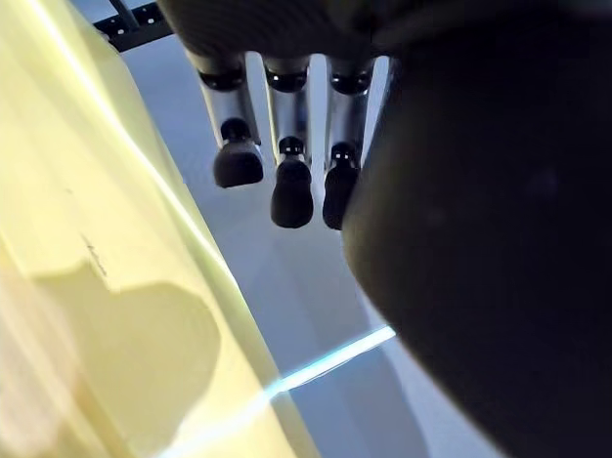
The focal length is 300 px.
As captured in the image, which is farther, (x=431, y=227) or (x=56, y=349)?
(x=56, y=349)

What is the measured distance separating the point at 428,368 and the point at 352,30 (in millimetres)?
75

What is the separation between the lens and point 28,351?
5.02 inches

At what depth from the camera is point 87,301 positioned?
184 millimetres

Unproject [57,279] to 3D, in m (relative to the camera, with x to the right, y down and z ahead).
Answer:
(-0.133, 0.028, 0.168)

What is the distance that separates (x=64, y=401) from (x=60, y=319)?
0.044m

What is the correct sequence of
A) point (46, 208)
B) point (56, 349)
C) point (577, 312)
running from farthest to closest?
point (46, 208)
point (56, 349)
point (577, 312)

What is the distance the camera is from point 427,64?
63 mm

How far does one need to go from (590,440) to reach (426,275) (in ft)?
0.131

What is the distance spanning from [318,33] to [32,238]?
177mm

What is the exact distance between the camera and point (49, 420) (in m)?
0.121

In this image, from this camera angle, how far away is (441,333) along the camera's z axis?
0.063 meters

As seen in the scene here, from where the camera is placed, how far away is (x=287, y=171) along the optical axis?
0.129 m

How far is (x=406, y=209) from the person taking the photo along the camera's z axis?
0.064 m

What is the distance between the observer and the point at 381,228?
70 mm

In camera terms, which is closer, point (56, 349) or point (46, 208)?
point (56, 349)

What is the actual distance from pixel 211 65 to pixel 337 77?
0.173 feet

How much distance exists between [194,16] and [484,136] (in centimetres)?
6.6

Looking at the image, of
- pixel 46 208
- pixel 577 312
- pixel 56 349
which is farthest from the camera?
pixel 46 208

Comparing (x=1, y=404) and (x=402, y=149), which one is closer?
(x=402, y=149)

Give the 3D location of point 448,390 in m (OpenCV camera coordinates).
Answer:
(0.031, 0.035, 0.064)

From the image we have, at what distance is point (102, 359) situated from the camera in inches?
6.87

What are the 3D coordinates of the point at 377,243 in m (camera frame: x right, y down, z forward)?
(0.017, 0.004, 0.072)
